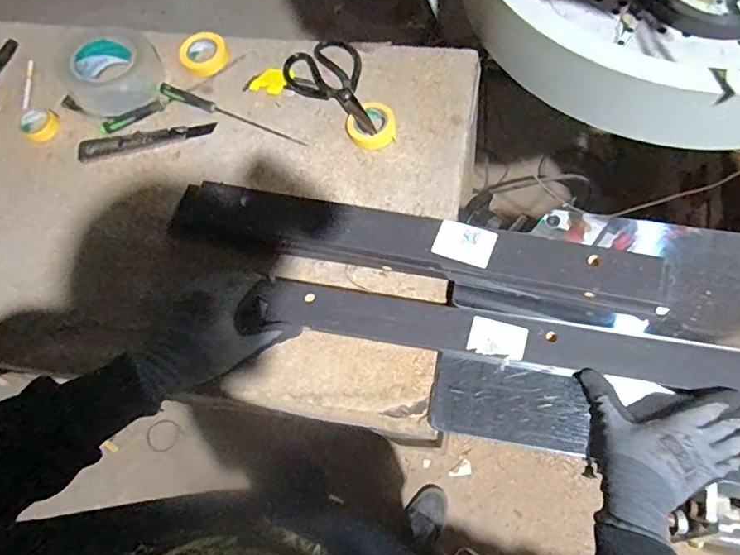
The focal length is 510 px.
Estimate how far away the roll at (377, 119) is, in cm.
66.9
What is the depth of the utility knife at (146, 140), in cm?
69.6
